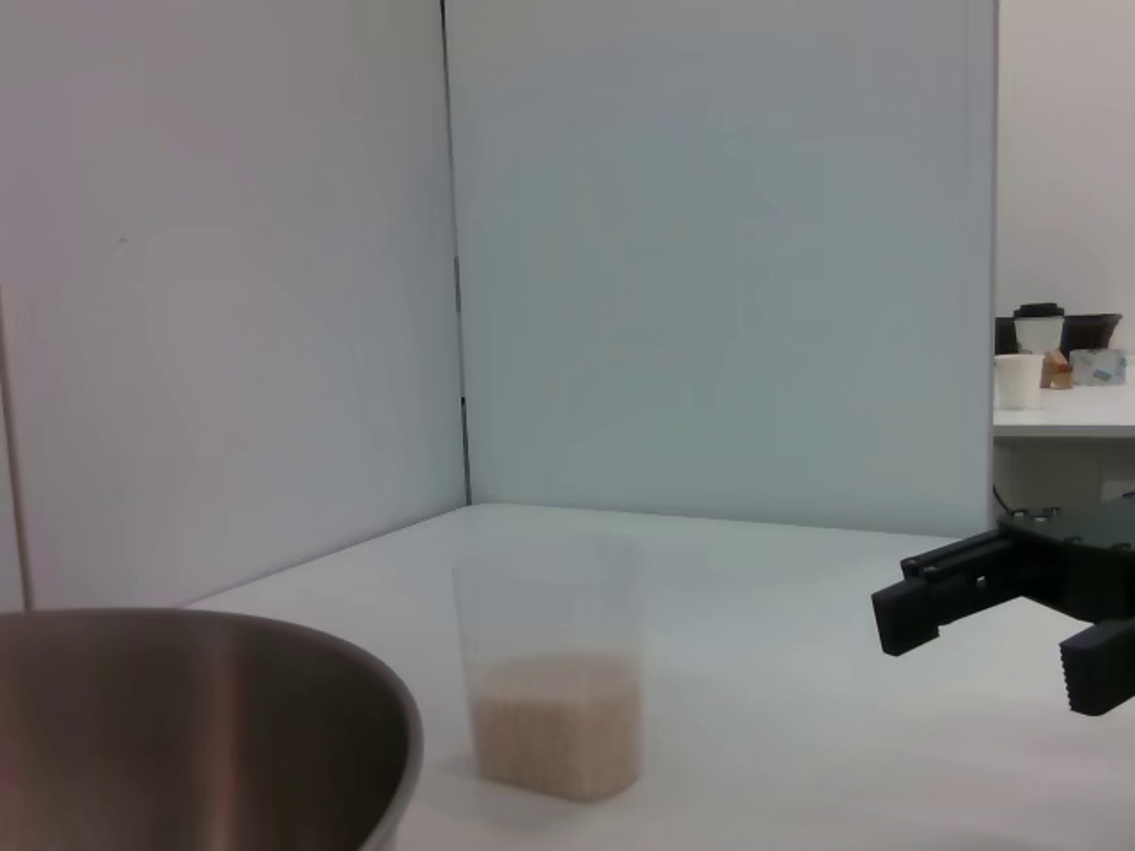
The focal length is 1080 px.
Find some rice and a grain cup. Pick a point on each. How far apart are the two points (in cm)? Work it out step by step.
Rice: pixel (554, 718), depth ≈ 35.9 cm
Grain cup: pixel (547, 665), depth ≈ 35.2 cm
Difference across the image ≈ 1.9 cm
Depth difference = 35.9 - 35.2 = 0.7 cm
Distance = √(difference across the image² + depth difference²) = √(1.9² + 0.7²) = 2.0 cm
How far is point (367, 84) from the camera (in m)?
0.768
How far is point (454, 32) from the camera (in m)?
0.848
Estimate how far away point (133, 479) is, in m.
0.597
